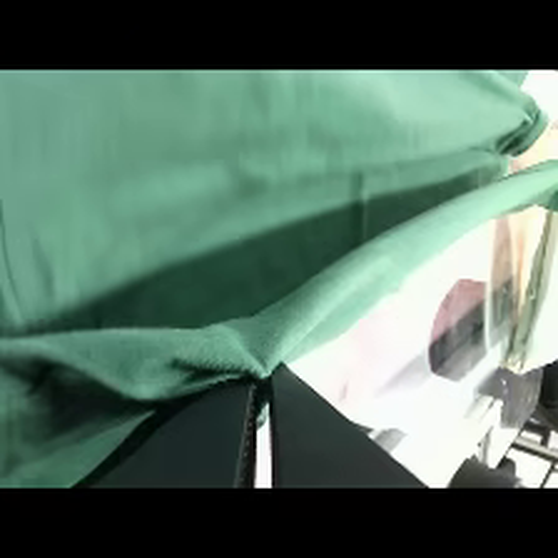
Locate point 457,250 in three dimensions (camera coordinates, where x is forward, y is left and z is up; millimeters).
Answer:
(625, -206, 40)

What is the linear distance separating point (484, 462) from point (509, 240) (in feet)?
1.150

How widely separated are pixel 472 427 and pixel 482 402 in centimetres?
4.3

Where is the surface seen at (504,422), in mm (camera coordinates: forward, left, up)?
(988, -404, -221)

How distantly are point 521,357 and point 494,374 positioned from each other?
0.224 ft

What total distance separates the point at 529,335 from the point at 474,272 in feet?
0.869

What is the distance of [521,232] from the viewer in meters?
0.805

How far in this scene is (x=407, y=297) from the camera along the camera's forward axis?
0.548 metres

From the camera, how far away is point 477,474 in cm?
74.8

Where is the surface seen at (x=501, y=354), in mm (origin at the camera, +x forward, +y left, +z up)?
(876, -354, -97)

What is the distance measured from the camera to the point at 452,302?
655 mm

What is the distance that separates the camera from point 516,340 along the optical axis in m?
0.900

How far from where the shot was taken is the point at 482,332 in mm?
771

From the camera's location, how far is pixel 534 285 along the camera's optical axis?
86.4 cm

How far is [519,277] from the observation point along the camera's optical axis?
84.7cm

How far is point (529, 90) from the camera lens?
2.143 ft

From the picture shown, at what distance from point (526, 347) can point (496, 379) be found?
0.225 feet
